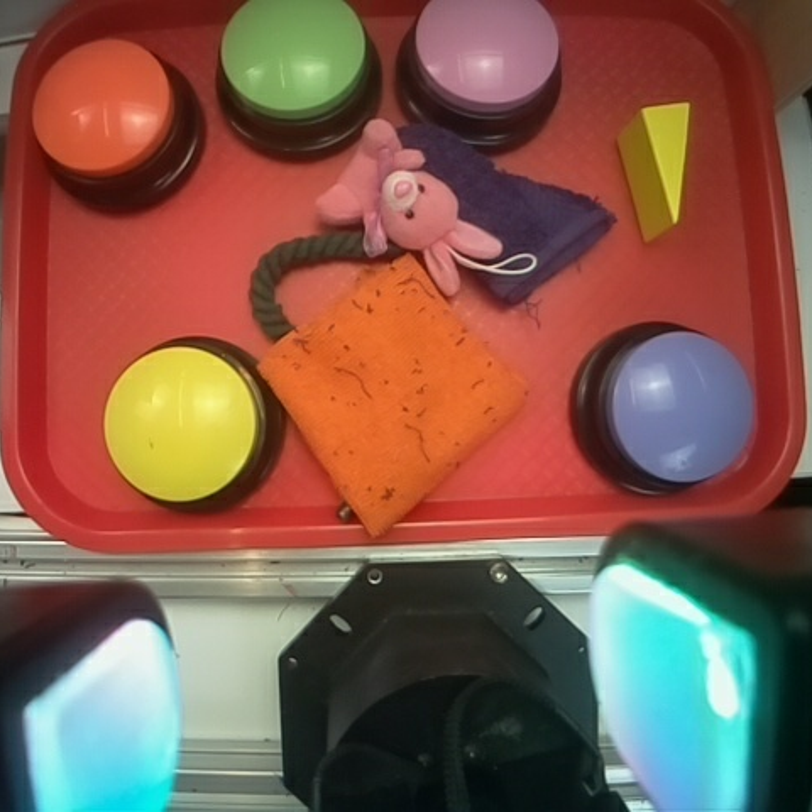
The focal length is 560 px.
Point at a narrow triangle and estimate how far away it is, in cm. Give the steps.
Pixel: (663, 161)
Edge pixels: (645, 240), (656, 106)
Span in pixels = sqrt((656 - 645)^2 + (240 - 106)^2) = 134 px
True span ≈ 6.6 cm
Depth = focal length * true span / span in pixels = 560 * 6.6 / 134 = 27.6 cm
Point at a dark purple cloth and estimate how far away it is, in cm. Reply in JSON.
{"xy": [526, 220], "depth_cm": 27.2}
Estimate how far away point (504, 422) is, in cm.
27.6
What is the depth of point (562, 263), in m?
0.28
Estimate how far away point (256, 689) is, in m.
0.28
